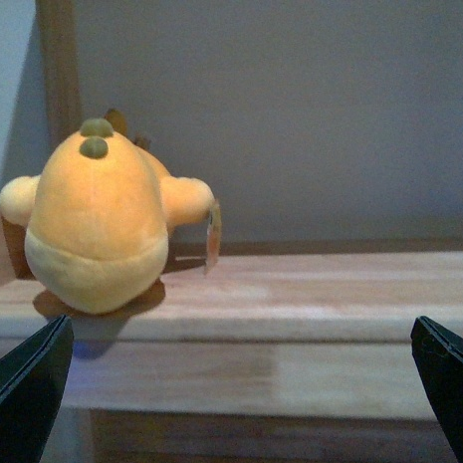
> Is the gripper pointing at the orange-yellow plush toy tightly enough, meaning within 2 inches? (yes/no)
no
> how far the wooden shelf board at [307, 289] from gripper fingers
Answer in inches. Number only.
8.9
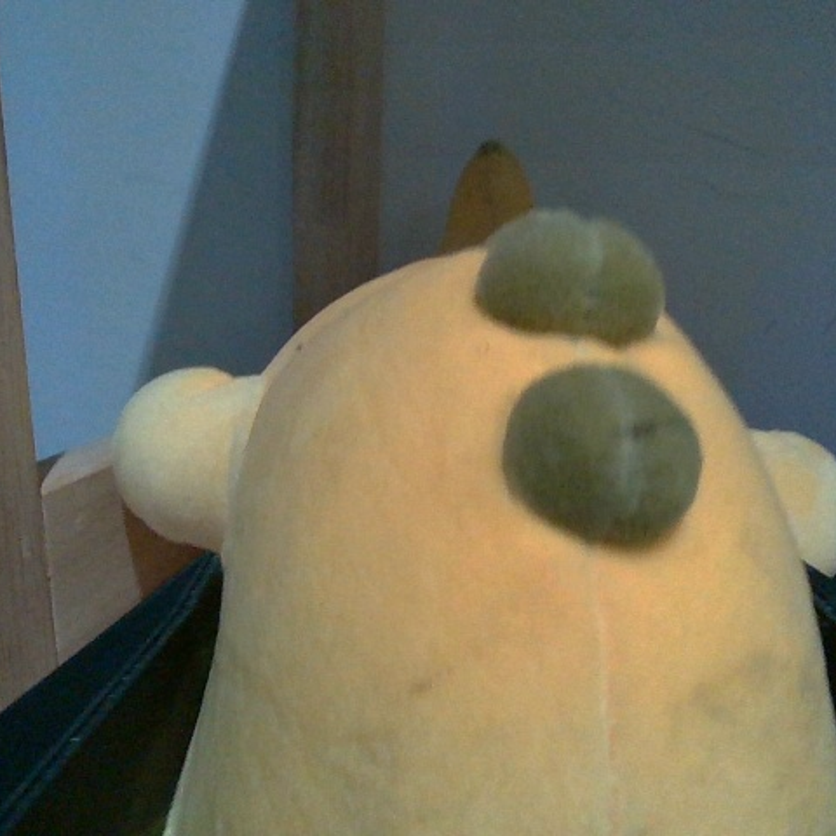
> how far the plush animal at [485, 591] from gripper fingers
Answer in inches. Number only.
1.4
